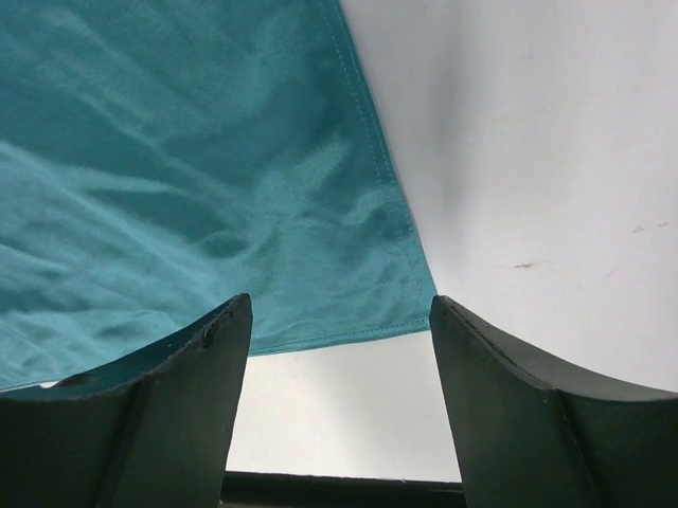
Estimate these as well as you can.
Q: Along the viewing direction, how far away is pixel (647, 254)?
A: Approximately 7.0 inches.
Q: Depth of pixel (234, 357) from the viewer?
A: Approximately 4.9 inches.
Q: Along the viewing direction, how far away is pixel (371, 273)?
A: Approximately 8.6 inches.
Q: Estimate how far from the lens pixel (605, 342) is.
A: Approximately 8.0 inches.
Q: pixel (561, 221) or pixel (552, 419) nearer to camera
A: Pixel (552, 419).
